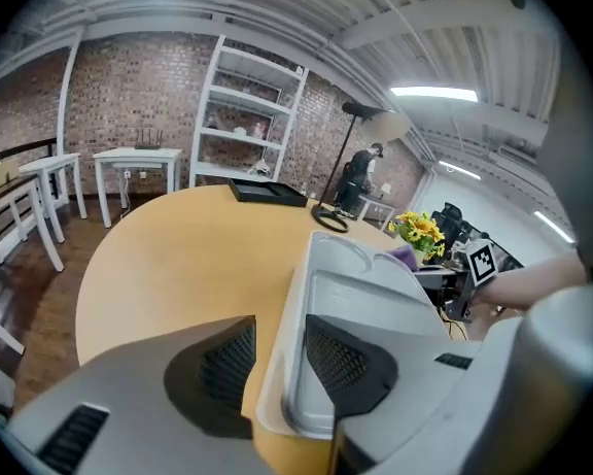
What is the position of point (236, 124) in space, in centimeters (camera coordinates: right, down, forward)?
(-80.3, -156.3, 175.3)

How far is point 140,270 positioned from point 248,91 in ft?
7.384

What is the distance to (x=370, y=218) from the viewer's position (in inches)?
168.65

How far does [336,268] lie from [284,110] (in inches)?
75.07

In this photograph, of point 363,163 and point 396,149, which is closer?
point 363,163

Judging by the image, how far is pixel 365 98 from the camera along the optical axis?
222.6cm

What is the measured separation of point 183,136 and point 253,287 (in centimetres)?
237.1

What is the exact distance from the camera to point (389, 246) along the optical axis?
1.961ft

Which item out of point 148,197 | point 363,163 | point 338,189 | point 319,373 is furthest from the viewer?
point 338,189

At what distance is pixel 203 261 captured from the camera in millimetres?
238

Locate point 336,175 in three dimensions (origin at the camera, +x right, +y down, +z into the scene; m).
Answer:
(0.804, -1.233, 2.965)

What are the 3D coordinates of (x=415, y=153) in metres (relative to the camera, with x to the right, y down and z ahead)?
(3.513, -2.427, 3.646)

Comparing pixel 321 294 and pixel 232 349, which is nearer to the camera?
pixel 232 349

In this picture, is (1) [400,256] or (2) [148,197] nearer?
(1) [400,256]

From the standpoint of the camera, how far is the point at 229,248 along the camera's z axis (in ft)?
0.945

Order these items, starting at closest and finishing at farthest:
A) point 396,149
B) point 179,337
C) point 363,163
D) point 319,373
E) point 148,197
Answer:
point 179,337
point 319,373
point 148,197
point 363,163
point 396,149

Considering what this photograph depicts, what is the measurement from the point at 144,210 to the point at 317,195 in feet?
9.728

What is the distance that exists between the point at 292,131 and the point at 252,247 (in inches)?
98.93

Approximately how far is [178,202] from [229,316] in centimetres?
39.3

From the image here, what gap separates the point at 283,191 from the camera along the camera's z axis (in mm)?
752

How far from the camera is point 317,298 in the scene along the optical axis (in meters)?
0.147

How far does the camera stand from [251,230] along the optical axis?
0.375 meters

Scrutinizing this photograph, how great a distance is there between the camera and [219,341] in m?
0.068
